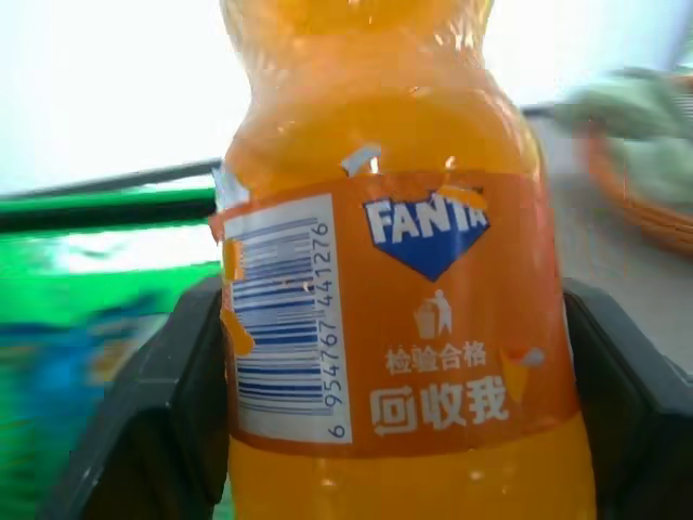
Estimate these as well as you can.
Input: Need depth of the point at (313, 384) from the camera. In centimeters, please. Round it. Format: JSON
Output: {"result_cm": 6}
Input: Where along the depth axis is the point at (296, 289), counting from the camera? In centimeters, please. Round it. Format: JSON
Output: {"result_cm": 6}
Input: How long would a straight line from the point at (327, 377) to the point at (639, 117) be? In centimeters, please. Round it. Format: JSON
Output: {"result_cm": 45}
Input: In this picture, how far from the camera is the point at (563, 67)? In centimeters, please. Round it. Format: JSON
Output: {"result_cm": 62}
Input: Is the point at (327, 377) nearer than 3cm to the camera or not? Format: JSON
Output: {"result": false}
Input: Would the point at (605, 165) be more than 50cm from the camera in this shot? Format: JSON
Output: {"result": false}
